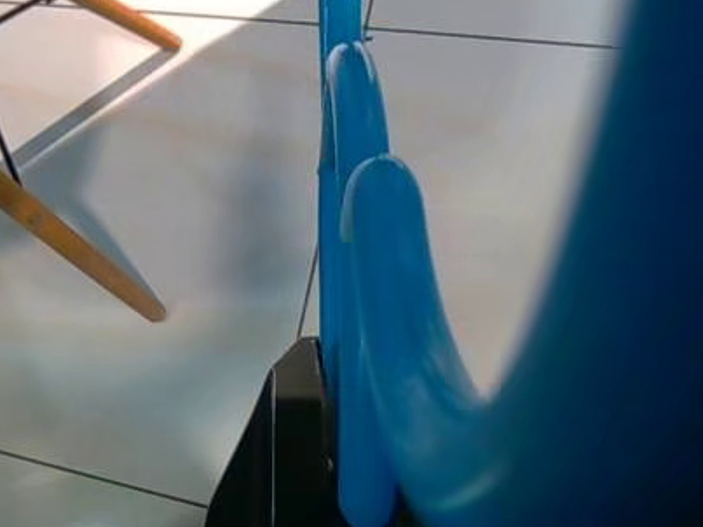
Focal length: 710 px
viewer distance to point [252, 489] (mm): 69
point [105, 89] z-depth (mm): 812
point [105, 89]–point [252, 489] distance (mm): 828
point [440, 526] depth (from camera) (mm): 71
line length point [440, 526] to point [266, 266] (mm): 668
